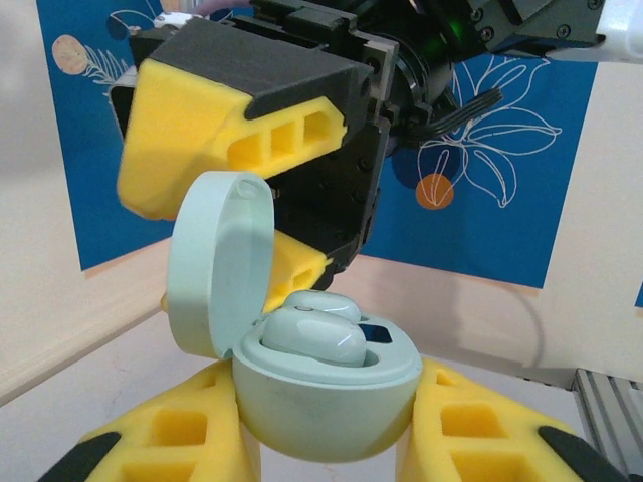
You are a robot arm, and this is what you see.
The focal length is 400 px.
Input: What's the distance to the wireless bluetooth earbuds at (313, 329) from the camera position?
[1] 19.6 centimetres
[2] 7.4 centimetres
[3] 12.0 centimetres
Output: 2
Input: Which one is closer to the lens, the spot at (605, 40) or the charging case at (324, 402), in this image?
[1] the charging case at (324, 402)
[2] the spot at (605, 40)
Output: 1
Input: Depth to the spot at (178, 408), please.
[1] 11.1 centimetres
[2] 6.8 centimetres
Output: 2
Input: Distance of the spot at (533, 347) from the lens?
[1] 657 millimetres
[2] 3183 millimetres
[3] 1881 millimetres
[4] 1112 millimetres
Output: 1
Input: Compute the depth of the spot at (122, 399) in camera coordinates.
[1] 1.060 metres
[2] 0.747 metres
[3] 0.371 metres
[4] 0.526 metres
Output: 4
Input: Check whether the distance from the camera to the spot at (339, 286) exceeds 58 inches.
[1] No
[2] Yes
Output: 1
